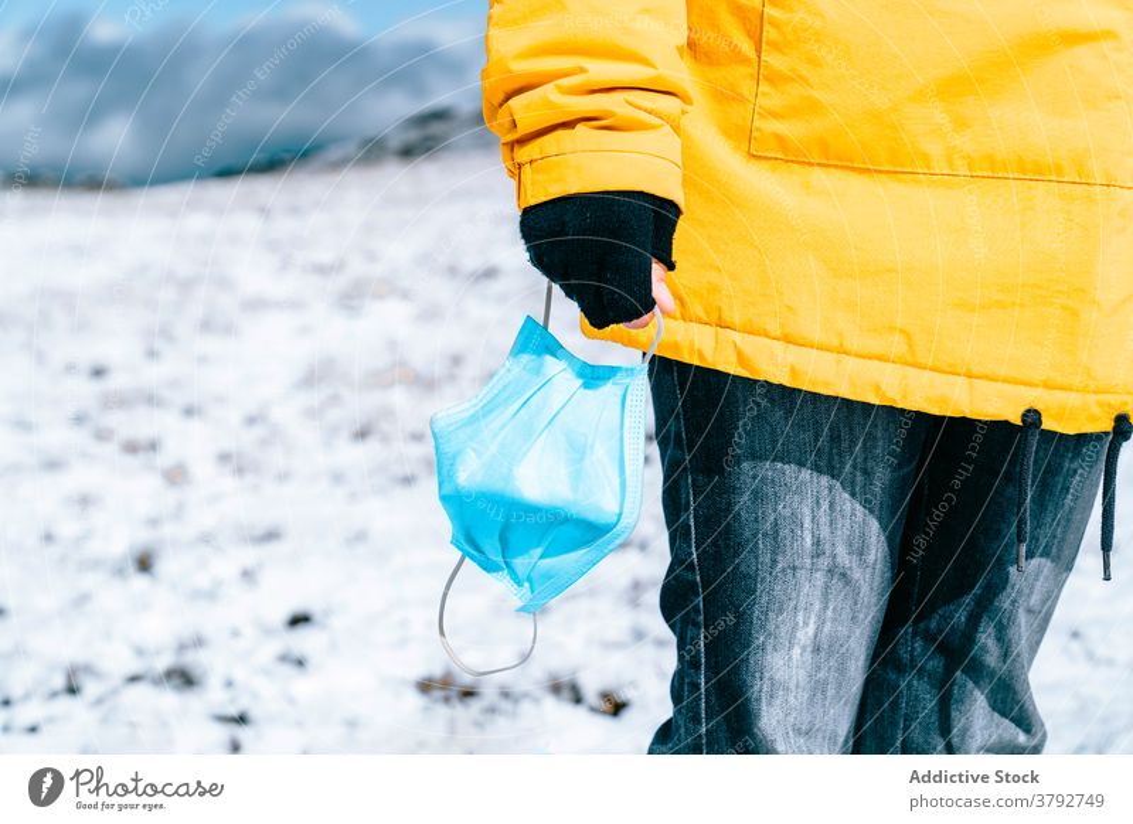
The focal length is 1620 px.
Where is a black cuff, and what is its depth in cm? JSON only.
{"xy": [602, 249], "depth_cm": 100.3}
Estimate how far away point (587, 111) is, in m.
0.98
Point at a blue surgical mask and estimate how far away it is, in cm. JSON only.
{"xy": [541, 467], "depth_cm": 115.2}
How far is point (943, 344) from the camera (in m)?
1.07
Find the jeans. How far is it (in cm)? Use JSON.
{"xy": [854, 569], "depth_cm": 112.8}
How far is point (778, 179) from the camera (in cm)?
106.0
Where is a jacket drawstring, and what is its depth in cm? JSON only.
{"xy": [1026, 482], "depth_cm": 110.8}
